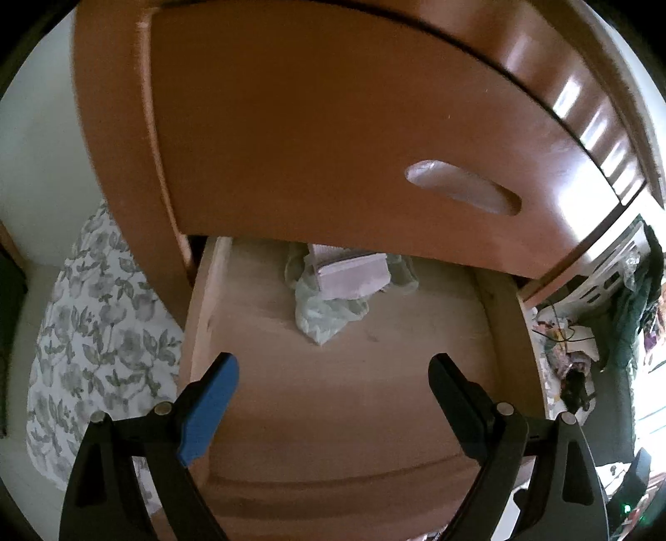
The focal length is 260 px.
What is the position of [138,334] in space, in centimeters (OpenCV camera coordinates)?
(-33.2, 8.3, 34.2)

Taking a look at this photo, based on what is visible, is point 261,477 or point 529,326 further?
point 529,326

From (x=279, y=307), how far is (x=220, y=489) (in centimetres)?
18.4

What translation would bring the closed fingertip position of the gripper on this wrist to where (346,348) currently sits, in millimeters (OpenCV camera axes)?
(15, 27, 117)

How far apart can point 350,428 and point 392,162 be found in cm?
21.6

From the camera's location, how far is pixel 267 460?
17.6 centimetres

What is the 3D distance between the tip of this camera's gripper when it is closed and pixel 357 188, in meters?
0.091

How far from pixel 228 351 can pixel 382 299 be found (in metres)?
0.173

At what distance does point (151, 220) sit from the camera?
132 mm

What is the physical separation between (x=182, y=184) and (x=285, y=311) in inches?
6.28

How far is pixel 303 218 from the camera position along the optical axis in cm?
15.4

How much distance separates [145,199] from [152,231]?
29 mm

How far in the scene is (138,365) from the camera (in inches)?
12.47

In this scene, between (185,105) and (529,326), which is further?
(529,326)

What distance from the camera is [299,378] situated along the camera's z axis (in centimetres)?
22.1

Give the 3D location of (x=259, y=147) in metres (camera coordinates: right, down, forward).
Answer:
(-0.036, -0.068, 0.109)

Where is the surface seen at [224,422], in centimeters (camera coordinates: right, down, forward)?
(-9.2, 11.8, 18.3)

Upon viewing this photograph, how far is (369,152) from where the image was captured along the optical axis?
0.380 feet

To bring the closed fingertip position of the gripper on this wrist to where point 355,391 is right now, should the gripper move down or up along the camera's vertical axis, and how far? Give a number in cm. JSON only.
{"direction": "down", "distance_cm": 6.6}

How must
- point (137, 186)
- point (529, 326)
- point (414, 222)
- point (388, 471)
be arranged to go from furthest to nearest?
point (529, 326) → point (388, 471) → point (414, 222) → point (137, 186)

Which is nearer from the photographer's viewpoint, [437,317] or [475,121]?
[475,121]

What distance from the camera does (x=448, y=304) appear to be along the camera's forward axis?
30.8 centimetres

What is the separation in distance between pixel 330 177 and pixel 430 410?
9.49 inches

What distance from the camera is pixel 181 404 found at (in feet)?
0.233

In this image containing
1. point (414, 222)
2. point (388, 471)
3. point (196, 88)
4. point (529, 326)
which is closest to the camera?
point (196, 88)

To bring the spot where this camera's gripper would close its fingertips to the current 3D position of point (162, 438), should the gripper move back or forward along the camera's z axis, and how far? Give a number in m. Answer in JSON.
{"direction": "back", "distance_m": 0.076}

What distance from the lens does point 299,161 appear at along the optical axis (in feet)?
0.389
